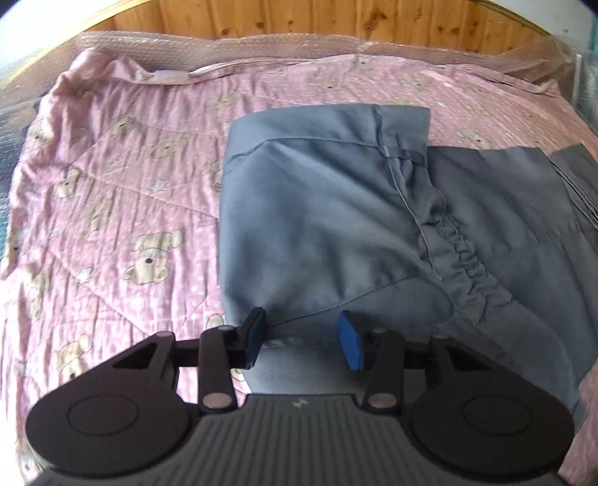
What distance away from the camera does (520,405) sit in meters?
0.045

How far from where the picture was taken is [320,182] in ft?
0.602

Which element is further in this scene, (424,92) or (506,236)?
(424,92)

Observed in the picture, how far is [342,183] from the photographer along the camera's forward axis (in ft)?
0.599

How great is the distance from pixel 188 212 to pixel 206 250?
0.052m

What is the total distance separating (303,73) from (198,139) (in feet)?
0.778

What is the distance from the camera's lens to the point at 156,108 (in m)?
0.364

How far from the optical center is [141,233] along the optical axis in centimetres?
23.7

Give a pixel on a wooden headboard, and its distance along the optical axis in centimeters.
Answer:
(299,18), 37.8 centimeters

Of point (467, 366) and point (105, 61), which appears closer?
point (467, 366)

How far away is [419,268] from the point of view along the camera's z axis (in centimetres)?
16.5

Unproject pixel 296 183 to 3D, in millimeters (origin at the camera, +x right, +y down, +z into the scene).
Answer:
(-3, -49, 182)

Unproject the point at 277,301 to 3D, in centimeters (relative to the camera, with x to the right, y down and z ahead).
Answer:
(-1.3, 2.4, 15.0)

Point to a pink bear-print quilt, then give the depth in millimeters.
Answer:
(111, 186), 285 millimeters

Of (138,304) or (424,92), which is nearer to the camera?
(138,304)

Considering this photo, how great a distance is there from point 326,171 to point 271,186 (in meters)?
0.039

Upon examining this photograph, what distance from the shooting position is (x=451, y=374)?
63mm

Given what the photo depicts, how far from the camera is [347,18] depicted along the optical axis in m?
0.388

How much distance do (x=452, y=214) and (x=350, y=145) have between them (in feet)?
0.352
